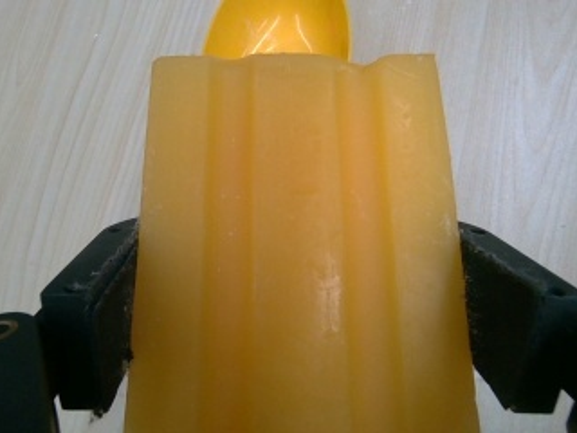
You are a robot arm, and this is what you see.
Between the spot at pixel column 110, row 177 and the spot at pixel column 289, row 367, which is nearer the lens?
That would be the spot at pixel column 289, row 367.
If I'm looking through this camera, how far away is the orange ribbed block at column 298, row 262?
I'd estimate 7.8 cm.
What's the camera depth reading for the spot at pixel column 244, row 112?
That's 8.3 cm.
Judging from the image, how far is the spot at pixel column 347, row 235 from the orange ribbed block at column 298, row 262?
~1.1 cm
